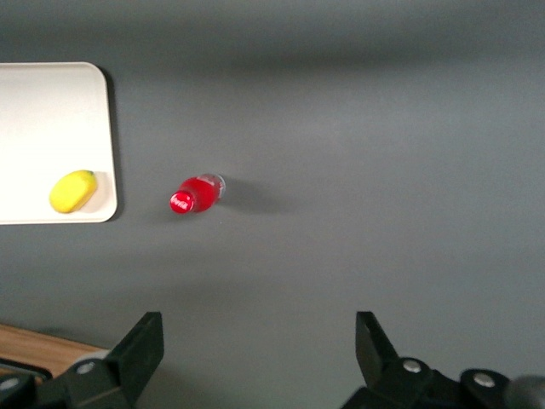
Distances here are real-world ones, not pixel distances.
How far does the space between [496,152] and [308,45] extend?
379mm

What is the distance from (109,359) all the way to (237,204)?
0.476 metres

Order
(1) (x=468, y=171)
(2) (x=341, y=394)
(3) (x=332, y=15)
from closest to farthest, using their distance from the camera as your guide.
(3) (x=332, y=15) < (1) (x=468, y=171) < (2) (x=341, y=394)

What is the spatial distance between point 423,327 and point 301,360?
0.240m

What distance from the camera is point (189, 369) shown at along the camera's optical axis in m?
0.621

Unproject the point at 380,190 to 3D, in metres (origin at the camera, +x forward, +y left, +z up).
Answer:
(0.581, -0.184, 0.026)

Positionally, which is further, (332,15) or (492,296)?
(492,296)

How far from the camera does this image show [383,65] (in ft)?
1.811

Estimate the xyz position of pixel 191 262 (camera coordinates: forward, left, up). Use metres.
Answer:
(0.592, 0.154, -0.103)

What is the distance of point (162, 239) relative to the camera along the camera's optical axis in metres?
0.585

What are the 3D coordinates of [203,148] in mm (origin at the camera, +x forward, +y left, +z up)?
(565, 126, 97)

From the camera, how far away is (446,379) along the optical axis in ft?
0.314

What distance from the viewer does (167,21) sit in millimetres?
534

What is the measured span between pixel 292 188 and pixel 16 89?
0.493 m

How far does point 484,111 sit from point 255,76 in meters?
0.403

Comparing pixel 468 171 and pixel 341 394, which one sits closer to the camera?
pixel 468 171

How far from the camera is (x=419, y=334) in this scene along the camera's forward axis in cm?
62.2

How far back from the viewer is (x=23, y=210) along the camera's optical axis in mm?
573

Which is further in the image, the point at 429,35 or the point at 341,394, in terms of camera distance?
the point at 341,394

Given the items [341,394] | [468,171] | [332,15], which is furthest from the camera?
[341,394]

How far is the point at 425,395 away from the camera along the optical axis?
0.276 feet

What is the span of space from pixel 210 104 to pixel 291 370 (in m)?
0.513

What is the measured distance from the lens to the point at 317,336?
0.618 metres
